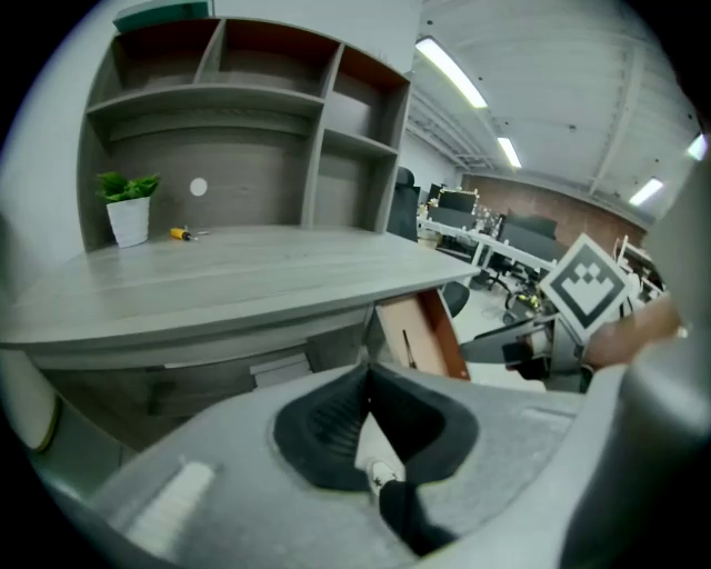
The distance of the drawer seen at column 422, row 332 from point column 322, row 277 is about 0.282 metres.
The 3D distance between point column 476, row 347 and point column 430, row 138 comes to 4.434 metres.
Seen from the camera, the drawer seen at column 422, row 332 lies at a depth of 0.366 metres.
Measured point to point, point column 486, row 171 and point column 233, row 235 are 5.706 metres apart.
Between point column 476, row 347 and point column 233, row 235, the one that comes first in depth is point column 476, row 347.
